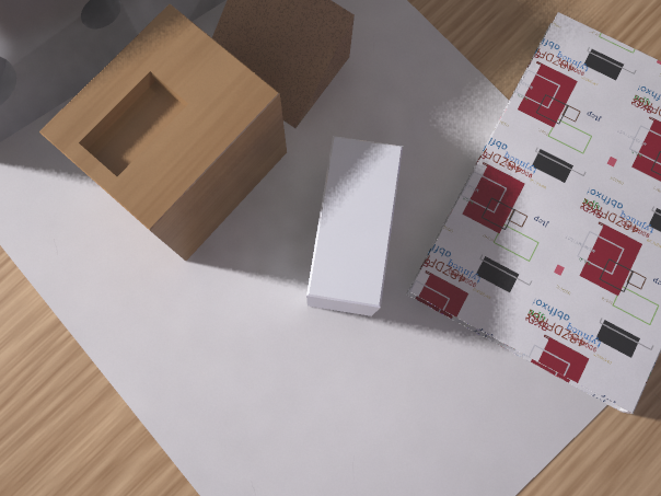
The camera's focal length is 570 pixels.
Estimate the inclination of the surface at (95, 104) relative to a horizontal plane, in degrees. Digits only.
0
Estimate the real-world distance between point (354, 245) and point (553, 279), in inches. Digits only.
4
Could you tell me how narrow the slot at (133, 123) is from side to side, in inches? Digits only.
1
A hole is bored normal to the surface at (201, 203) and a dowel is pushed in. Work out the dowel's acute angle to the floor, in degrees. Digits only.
0
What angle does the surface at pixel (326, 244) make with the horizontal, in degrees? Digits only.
0
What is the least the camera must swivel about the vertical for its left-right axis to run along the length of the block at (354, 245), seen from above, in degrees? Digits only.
81
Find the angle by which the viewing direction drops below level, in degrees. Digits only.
78
